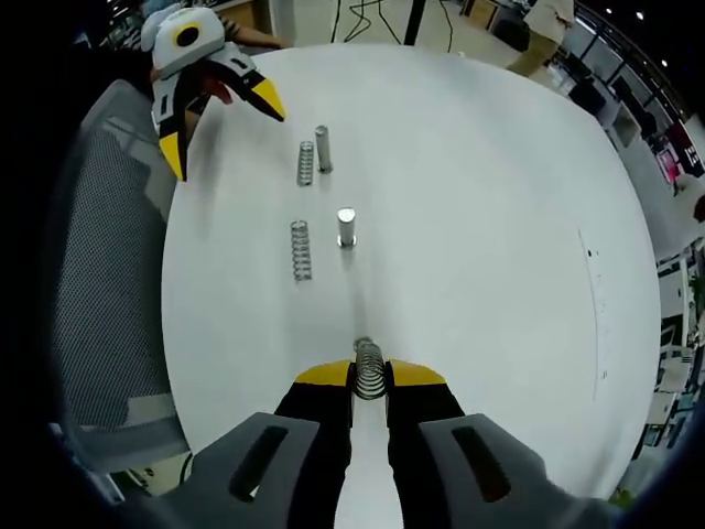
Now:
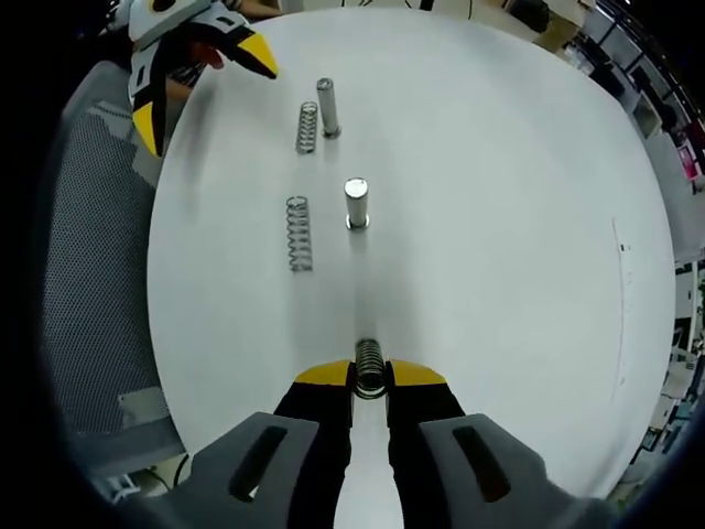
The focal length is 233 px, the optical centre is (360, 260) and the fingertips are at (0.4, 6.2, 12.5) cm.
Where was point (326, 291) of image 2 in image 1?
[323, 297]
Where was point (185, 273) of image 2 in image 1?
[199, 284]
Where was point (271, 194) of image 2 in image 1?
[275, 218]
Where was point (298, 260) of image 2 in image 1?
[300, 271]
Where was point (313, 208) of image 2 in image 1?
[311, 230]
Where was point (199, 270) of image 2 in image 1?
[213, 281]
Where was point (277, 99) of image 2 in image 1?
[279, 136]
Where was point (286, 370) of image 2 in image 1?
[285, 373]
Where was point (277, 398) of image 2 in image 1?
[277, 399]
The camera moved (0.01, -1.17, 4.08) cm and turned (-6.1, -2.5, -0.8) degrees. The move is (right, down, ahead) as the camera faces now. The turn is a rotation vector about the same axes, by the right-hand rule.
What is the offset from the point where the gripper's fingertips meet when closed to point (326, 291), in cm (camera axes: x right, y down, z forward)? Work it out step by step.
Match in image 1: (323, 297)
Lens distortion: small
Corrected for the turn = (323, 297) rotated by (6.1, 2.5, 0.8) degrees = (333, 271)
Disparity in y = 271 - 291 = -20 px
Pixels from centre = 271 - 260 = 11 px
Depth = (focal length · move down - pixels from centre · move ahead) / disparity = (233 · (-1.17) - 11 · 4.08) / (-20) = (-272.61 - 44.88) / (-20) = -317.49 / (-20) = 15.9 cm
Right of the camera = (x - centre x) · depth / focal length = (326 - 360) · 15.9 / 233 = -2.3 cm
Down from the camera = (y - centre y) · depth / focal length = (291 - 260) · 15.9 / 233 = 2.1 cm
From the fingertips = (right, down, depth) - fingertips = (-2.3, 2.1, 15.9) - (0.4, 6.2, 12.5) = (-2.7, -4.1, 3.4) cm
Between the fingers? no
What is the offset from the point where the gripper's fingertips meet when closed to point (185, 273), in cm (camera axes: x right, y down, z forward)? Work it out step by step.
Match in image 1: (199, 284)
Lens distortion: too large to triangulate
Depth by eye ≈ 16.1 cm
Right of the camera ≈ -15.2 cm
Down from the camera ≈ 1.2 cm
From the fingertips = (right, down, depth) - fingertips = (-15.2, 1.2, 16.1) - (0.4, 6.2, 12.5) = (-15.6, -5.0, 3.6) cm
Between the fingers? no
